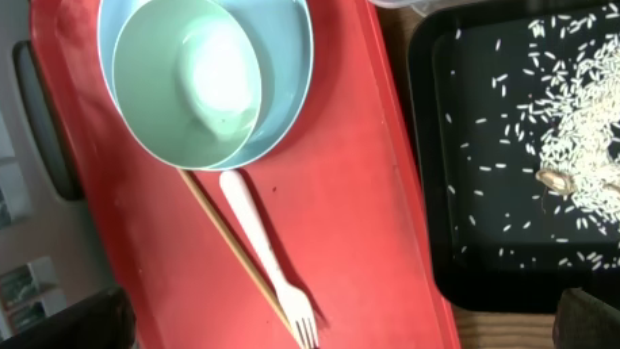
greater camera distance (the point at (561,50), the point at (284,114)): The point at (284,114).
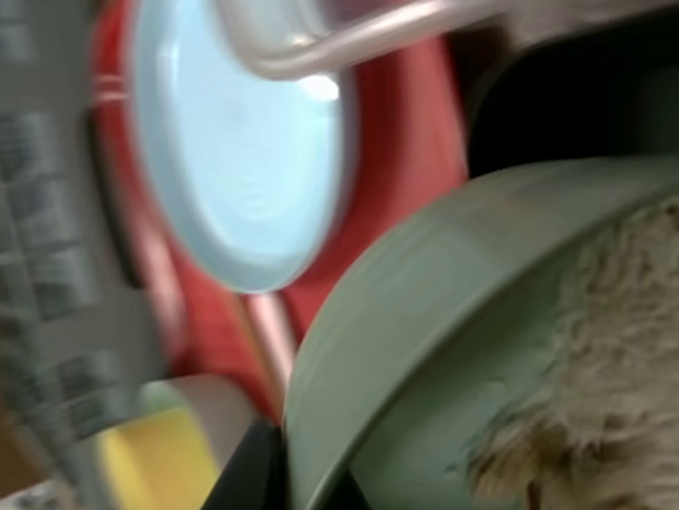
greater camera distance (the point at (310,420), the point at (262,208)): The point at (262,208).
